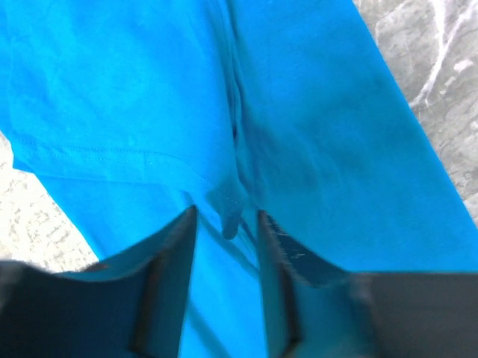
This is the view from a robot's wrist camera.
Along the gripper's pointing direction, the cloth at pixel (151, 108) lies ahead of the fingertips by 5.8 centimeters.
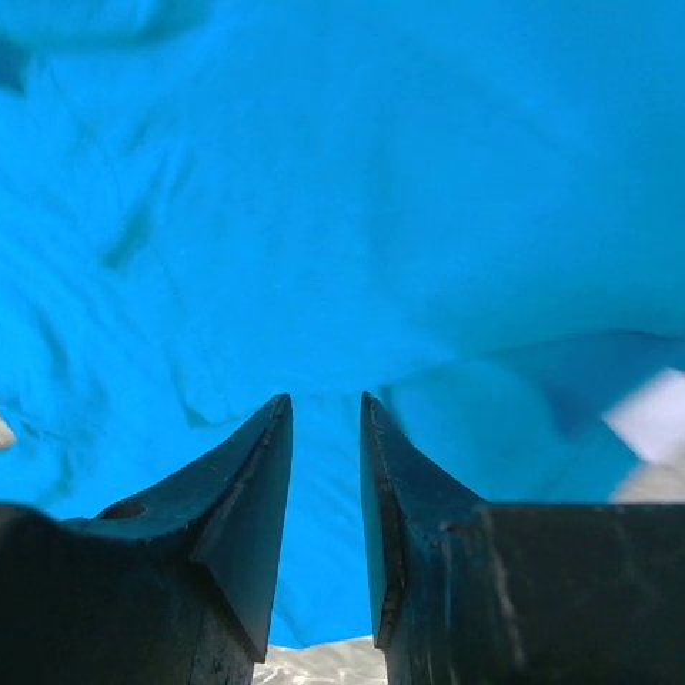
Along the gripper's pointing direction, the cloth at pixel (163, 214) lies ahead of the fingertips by 8.7 centimeters.
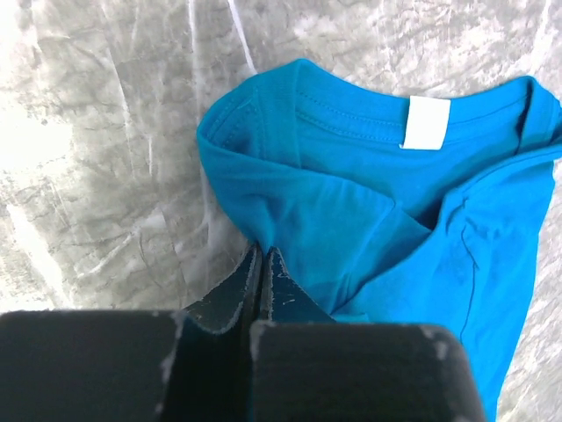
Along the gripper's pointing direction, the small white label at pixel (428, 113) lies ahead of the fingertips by 6.3 centimeters.
